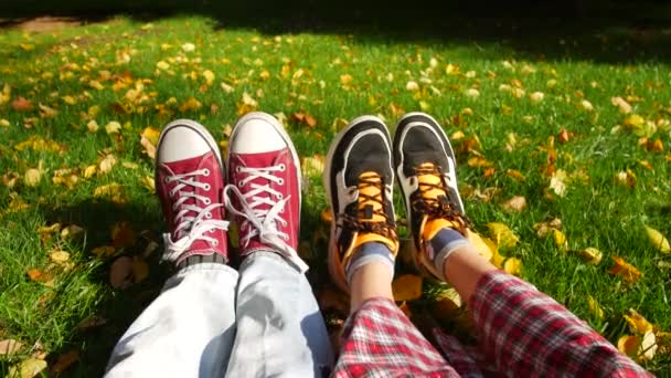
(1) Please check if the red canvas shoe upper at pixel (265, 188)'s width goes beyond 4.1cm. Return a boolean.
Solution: True
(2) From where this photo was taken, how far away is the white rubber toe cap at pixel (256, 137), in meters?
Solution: 1.047m.
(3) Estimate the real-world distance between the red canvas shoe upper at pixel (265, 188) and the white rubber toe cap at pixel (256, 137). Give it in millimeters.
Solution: 82mm.
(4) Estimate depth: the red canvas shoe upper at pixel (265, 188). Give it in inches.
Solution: 39.7in.
